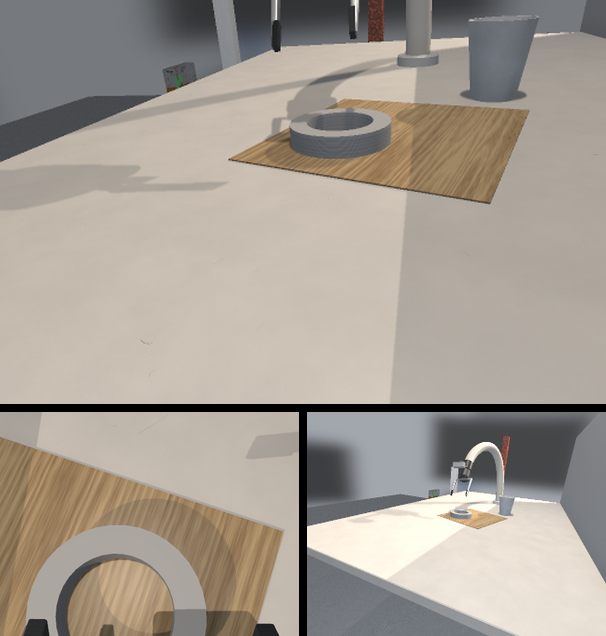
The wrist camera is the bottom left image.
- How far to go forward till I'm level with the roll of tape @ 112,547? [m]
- About 0.094m along the axis.
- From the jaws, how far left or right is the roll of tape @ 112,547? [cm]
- About 2.1cm left, I think.
